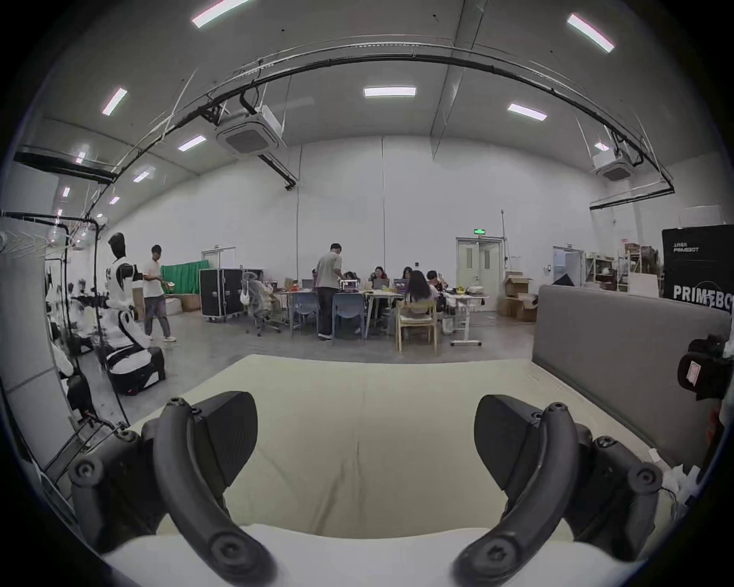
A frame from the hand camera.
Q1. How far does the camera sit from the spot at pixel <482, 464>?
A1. 47.1 centimetres

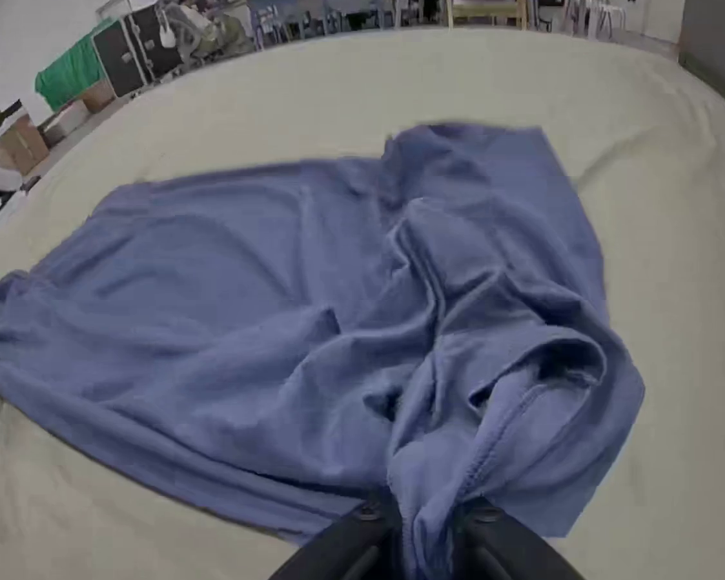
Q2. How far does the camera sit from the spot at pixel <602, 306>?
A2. 20.4 centimetres

